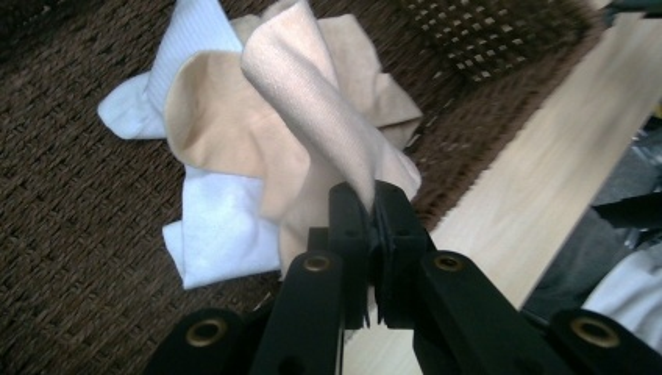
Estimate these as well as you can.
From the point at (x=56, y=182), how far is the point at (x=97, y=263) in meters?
approximately 0.06 m
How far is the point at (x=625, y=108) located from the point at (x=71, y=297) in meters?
approximately 0.52 m
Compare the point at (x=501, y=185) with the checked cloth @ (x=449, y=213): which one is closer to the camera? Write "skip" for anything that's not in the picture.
skip
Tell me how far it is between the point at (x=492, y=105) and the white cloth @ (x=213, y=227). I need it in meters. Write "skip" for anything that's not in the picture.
approximately 0.20 m
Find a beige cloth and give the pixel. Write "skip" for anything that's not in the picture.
(x=313, y=110)
